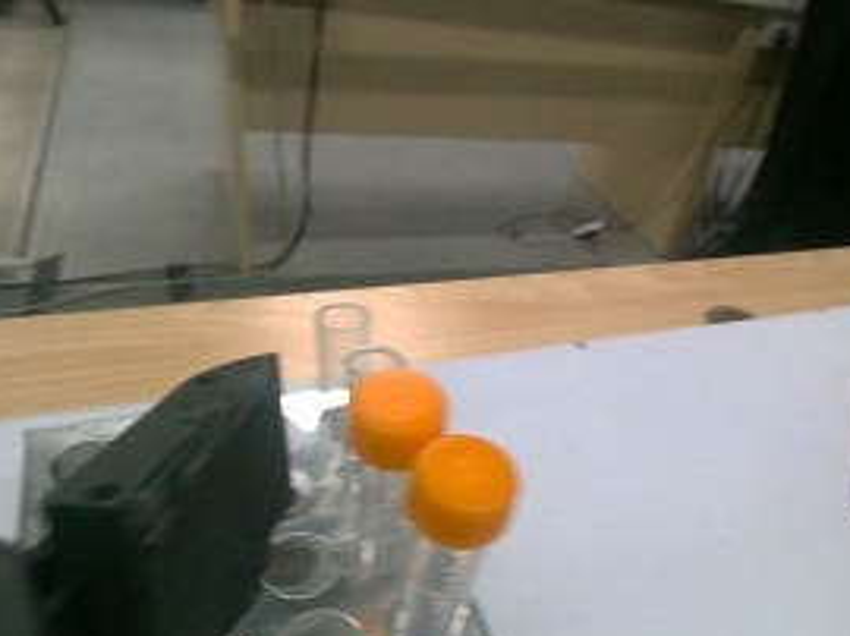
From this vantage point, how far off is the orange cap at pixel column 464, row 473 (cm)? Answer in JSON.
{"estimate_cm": 11.5}
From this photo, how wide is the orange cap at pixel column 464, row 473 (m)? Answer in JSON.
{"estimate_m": 0.017}
